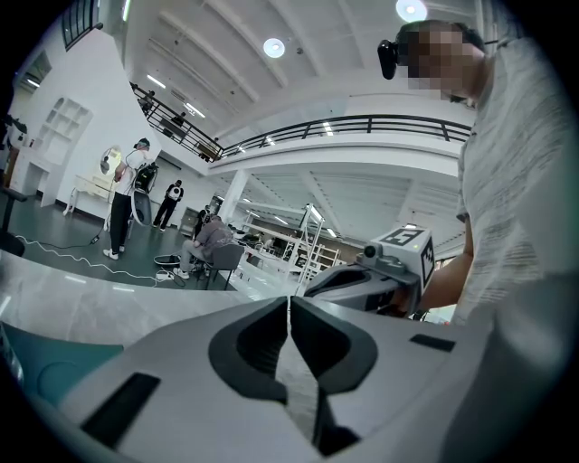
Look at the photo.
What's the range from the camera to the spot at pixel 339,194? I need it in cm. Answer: 326.9 centimetres, roughly.
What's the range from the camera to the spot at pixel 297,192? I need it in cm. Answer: 413.7 centimetres, roughly.
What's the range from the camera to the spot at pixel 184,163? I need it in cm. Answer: 373.6 centimetres, roughly.
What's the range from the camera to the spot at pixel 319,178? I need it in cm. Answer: 293.4 centimetres, roughly.
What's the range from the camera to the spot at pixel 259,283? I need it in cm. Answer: 256.0 centimetres, roughly.
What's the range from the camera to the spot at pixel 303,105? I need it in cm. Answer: 297.3 centimetres, roughly.
